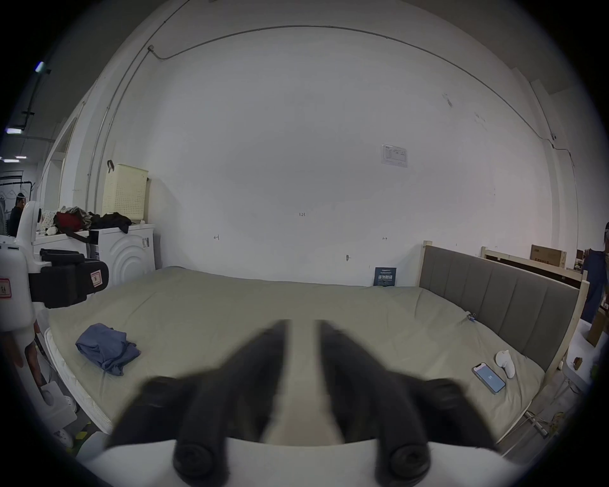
which of the bed located at column 263, row 306 and the point at column 199, row 239 does the camera see from farther away Answer: point at column 199, row 239
Depth-wise, which is further back, the point at column 297, row 333 or the point at column 377, row 251? Answer: point at column 377, row 251
What is the depth value of the point at column 357, row 255 in inches? Answer: 48.8
The point at column 331, row 308 farther than the point at column 315, row 382 by in inches? Answer: 17.0
Estimate the distance between the camera and the point at column 360, row 324. Use inches. Answer: 26.6
